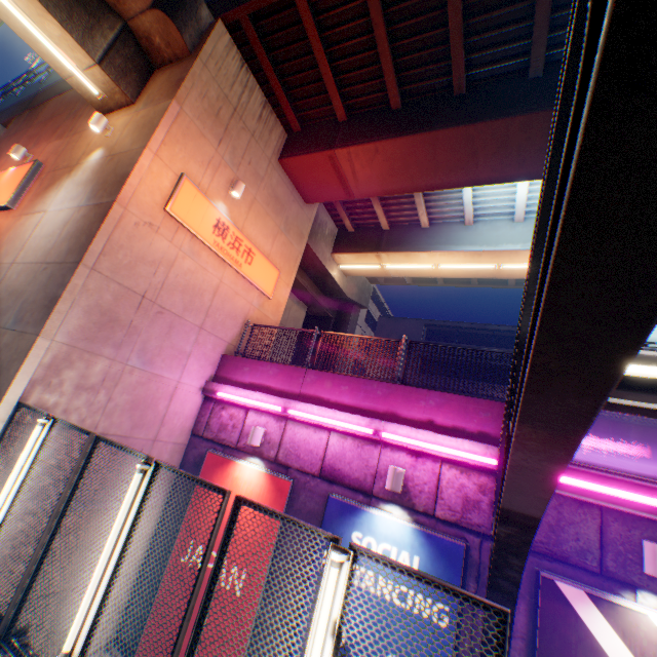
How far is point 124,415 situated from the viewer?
24.1 feet

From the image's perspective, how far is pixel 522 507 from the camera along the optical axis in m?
2.53

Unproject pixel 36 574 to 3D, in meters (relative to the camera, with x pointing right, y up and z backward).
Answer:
(-3.58, -3.01, -4.03)

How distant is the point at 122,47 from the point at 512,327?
27.9 metres

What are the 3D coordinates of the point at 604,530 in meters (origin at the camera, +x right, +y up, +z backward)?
(4.22, -3.09, -5.04)

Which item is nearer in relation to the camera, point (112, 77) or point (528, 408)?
point (528, 408)

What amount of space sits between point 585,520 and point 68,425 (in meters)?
8.08

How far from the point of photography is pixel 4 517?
4.64 metres

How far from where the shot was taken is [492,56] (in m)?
8.30

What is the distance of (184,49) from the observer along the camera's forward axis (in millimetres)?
8344

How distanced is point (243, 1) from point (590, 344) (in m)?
11.9

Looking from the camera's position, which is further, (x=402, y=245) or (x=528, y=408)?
(x=402, y=245)

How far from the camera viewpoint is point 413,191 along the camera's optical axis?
1089cm

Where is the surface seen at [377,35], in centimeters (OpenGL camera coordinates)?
(123, 738, -827)

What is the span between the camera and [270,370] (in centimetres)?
881

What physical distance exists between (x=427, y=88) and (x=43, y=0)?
359 inches

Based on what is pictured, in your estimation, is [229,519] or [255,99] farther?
[255,99]

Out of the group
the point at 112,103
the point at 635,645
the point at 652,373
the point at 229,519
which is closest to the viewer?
the point at 652,373

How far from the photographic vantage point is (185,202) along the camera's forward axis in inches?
319

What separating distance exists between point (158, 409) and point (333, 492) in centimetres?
465

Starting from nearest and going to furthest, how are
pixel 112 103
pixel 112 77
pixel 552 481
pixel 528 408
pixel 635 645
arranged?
1. pixel 528 408
2. pixel 552 481
3. pixel 635 645
4. pixel 112 77
5. pixel 112 103

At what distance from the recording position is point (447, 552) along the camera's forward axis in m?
5.62

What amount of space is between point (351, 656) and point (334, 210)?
14.7 m
